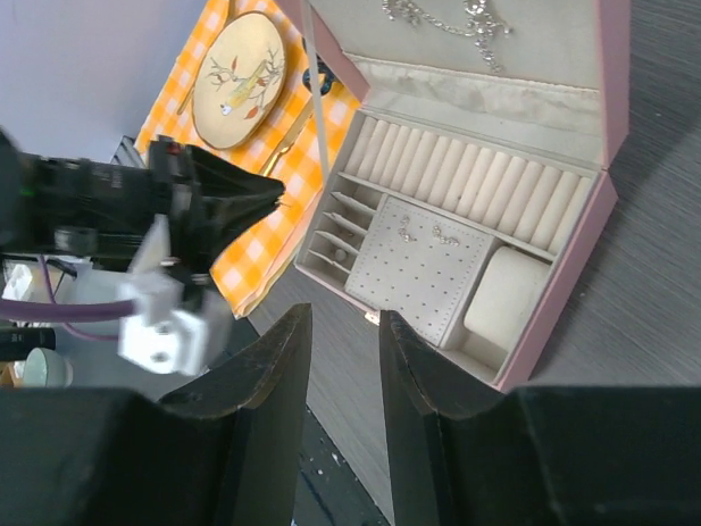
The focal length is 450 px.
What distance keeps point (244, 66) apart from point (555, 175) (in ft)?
1.62

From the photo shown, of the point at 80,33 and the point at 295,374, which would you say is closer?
the point at 295,374

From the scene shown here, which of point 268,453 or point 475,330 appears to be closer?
point 268,453

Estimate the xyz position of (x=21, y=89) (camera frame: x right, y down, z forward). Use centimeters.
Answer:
(-53.1, -28.0, 71.1)

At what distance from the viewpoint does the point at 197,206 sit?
0.805 ft

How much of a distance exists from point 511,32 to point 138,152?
76.0cm

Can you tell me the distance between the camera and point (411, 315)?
0.37 meters

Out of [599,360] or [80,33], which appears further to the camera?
[80,33]

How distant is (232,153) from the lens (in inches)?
25.42

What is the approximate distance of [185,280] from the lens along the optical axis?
0.21 meters

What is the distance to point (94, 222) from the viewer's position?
0.24 m

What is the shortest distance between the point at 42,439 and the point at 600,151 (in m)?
0.34

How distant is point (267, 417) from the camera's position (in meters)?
0.07

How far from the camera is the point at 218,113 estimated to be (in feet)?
2.19

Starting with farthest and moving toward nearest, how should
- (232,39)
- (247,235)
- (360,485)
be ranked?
1. (232,39)
2. (247,235)
3. (360,485)

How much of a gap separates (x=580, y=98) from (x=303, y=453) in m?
0.45

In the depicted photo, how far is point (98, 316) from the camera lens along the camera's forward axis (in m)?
0.17

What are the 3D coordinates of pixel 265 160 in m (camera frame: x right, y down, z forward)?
(-0.116, -0.139, 0.604)

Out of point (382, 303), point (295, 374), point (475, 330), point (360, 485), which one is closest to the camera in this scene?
point (295, 374)

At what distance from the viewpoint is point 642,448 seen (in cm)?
3.2

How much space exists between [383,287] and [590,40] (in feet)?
0.76

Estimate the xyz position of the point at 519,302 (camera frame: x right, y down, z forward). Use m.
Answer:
(0.122, 0.029, 0.319)

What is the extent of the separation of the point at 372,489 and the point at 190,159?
1.201 feet
